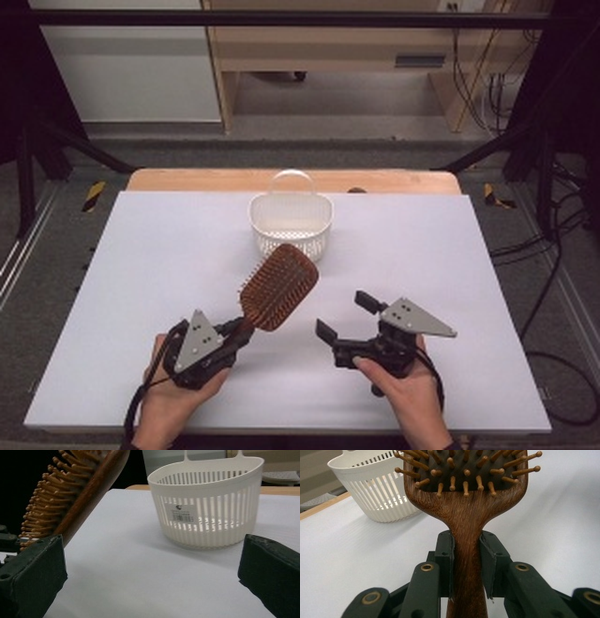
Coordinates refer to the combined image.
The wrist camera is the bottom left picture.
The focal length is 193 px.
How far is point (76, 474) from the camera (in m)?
0.14
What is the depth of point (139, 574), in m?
0.27
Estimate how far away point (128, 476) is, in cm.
159.9
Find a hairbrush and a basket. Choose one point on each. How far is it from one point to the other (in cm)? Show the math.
Hairbrush: pixel (89, 476), depth: about 13.4 cm
Basket: pixel (205, 507), depth: about 23.9 cm
Gap across the image: about 12.0 cm
Depth gap = 23.9 - 13.4 = 10.5 cm
Straight-line distance = sqrt(gap across the image^2 + depth gap^2) = sqrt(12.0^2 + 10.5^2) = 15.9 cm
